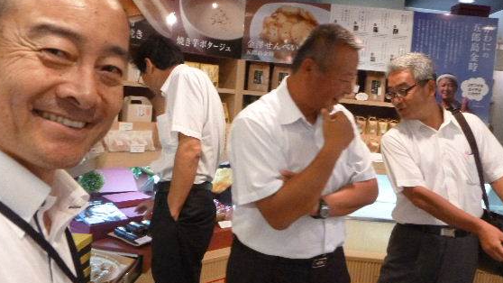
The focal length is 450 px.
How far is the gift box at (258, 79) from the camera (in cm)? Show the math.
Edges: (258, 62), (258, 91)
Actual size ≈ 23.9 cm
Apparent size = 91 − 62 = 29 px
Distance from the camera = focal length × actual size / apparent size = 450 × 23.9 / 29 = 370.9 cm
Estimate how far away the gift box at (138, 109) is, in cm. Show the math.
Edges: (121, 110), (152, 110)
Actual size ≈ 20.5 cm
Apparent size = 152 − 121 = 31 px
Distance from the camera = focal length × actual size / apparent size = 450 × 20.5 / 31 = 297.6 cm
